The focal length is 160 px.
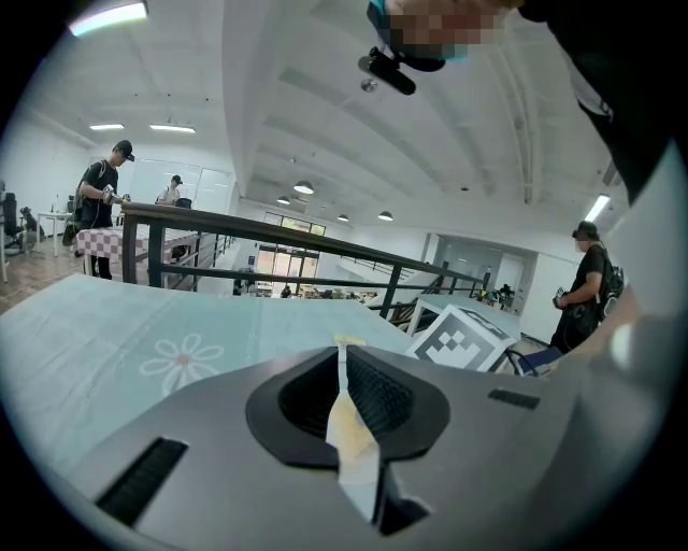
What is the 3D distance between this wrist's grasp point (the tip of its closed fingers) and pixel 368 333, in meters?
0.410

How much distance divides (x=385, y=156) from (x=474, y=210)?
10.544ft

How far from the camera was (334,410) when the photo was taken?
205 mm

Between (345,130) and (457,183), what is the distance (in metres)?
3.444

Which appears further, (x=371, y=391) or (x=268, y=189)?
(x=268, y=189)

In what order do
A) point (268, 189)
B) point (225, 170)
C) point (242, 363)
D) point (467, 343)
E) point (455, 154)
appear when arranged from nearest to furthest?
point (467, 343)
point (242, 363)
point (455, 154)
point (225, 170)
point (268, 189)

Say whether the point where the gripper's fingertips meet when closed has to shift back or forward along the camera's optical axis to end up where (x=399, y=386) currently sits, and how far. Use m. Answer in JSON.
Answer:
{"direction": "back", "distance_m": 0.051}

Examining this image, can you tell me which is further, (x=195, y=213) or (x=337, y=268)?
(x=337, y=268)

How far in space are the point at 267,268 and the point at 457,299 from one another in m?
6.552

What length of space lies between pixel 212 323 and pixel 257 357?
0.161m

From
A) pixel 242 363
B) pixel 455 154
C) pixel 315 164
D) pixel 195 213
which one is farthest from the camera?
pixel 315 164

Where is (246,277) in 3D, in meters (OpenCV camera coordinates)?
(-0.431, 0.034, 0.672)

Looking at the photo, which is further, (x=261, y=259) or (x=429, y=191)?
(x=261, y=259)

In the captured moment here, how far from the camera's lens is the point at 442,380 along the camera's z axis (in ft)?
0.183

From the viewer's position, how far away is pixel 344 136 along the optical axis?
3.173m

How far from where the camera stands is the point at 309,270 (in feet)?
21.829

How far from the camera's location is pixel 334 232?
6.760m

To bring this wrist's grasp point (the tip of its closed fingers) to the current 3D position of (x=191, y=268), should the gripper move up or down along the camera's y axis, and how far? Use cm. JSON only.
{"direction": "up", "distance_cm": 5.8}

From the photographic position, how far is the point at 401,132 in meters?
2.710

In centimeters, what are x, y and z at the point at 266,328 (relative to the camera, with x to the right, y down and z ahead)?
(-19.3, 15.2, 37.8)

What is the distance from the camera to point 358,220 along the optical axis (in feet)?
21.620

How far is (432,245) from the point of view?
549.3 cm

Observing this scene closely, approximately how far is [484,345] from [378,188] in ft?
20.848

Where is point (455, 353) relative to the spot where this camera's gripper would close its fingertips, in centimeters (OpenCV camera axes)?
(8.5, 1.6, -0.2)

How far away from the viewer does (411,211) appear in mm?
5513

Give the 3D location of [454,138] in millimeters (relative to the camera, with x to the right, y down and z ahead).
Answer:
(2262, -2644, 2305)

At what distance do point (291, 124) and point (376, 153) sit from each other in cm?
220.9
